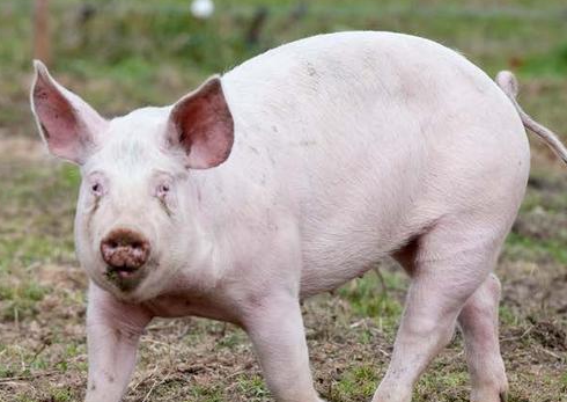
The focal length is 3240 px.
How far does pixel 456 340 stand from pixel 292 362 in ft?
10.1

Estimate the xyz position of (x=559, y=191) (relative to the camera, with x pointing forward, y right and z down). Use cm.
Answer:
(1584, 134, -4)

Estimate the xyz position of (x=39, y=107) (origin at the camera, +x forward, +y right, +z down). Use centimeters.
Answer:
(795, -60, -23)

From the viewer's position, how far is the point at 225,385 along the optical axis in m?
9.96

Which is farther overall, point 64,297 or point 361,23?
point 361,23

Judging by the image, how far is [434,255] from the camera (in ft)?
28.7

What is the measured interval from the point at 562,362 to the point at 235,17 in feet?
39.1

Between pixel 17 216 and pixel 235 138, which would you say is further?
pixel 17 216

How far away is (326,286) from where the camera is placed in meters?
8.72

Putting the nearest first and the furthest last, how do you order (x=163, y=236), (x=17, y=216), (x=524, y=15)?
1. (x=163, y=236)
2. (x=17, y=216)
3. (x=524, y=15)

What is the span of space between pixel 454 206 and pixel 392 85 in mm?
373

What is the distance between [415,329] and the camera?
8.75 m

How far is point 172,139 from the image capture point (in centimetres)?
777

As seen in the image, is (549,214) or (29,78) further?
(29,78)

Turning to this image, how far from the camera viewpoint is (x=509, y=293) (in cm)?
1205

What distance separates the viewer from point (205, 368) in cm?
1027

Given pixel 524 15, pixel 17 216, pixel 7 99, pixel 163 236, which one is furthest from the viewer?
pixel 524 15

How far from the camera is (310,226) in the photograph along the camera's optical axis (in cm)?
841

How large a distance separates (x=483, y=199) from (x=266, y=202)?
0.87m

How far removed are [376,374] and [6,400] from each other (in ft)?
4.15

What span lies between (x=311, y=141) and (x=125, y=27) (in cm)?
1334

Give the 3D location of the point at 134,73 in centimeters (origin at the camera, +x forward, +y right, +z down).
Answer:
(2051, -94, -81)

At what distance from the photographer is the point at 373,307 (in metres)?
11.7
